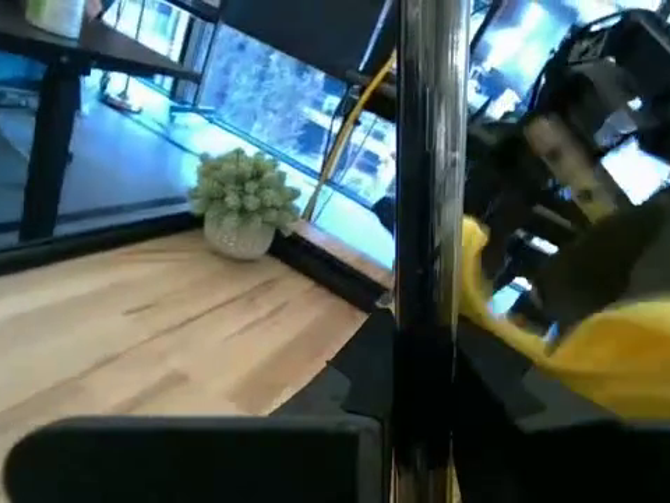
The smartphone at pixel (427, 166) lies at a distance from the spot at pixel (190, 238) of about 0.62 m.
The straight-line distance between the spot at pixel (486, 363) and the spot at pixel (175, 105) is 4.28 m.
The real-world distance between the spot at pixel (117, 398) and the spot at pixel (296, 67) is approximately 3.48 m.
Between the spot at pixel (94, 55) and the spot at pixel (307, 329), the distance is 1.07 m.
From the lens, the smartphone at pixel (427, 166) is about 0.08 m away.
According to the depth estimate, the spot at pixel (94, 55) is 1.23 m from the camera.
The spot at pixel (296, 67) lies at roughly 3.50 m from the camera.
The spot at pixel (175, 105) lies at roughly 3.94 m from the camera.
